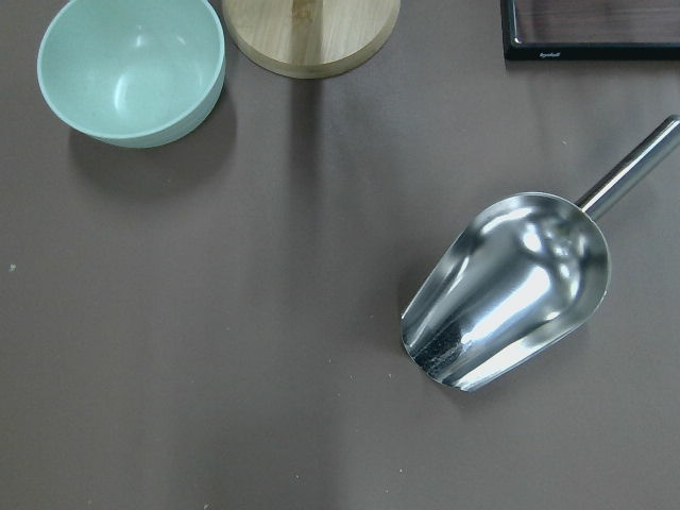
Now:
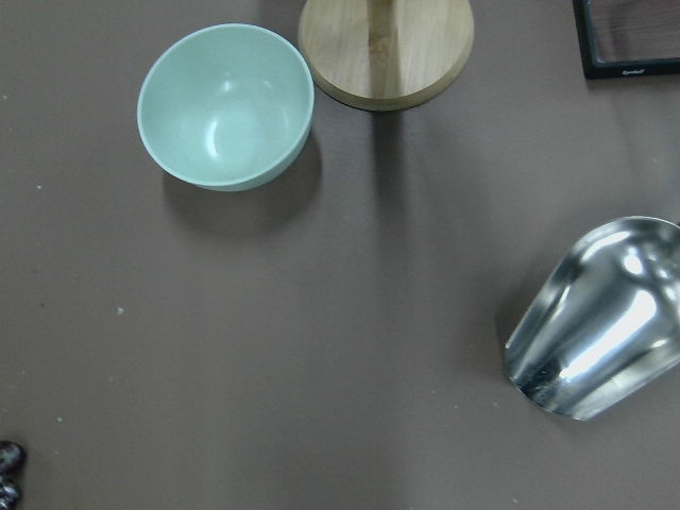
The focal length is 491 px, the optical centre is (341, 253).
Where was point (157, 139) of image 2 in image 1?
[59, 88]
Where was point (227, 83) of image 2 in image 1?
[140, 38]
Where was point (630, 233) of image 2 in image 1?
[531, 210]
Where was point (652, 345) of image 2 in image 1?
[546, 318]
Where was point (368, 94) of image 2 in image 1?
[287, 59]
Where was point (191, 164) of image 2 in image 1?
[97, 118]
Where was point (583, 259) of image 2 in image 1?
[484, 232]
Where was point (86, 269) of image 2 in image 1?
out of view
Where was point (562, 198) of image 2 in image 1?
[473, 174]
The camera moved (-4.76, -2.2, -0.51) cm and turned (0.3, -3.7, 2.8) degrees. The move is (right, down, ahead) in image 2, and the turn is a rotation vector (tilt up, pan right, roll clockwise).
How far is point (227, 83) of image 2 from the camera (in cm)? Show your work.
Same point in image 1: (140, 38)
Lens distortion: small
Corrected for the turn = (140, 38) rotated by (-0.3, 3.7, -2.8) degrees = (167, 55)
Shift in x = 167 - 227 = -60 px
Pixels from centre = 167 - 341 = -174 px
Depth = (focal length * move right - pixels from centre * move ahead) / shift = (491 * (-4.76) - (-174) * (-0.51)) / (-60) = (-2337.16 - 88.74) / (-60) = -2425.9 / (-60) = 40.4 cm
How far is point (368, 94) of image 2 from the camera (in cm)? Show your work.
Same point in image 1: (287, 59)
Lens distortion: small
Corrected for the turn = (287, 59) rotated by (-0.3, 3.7, -2.8) degrees = (310, 65)
Shift in x = 310 - 368 = -58 px
Pixels from centre = 310 - 341 = -31 px
Depth = (focal length * move right - pixels from centre * move ahead) / shift = (491 * (-4.76) - (-31) * (-0.51)) / (-58) = (-2337.16 - 15.81) / (-58) = -2352.97 / (-58) = 40.6 cm
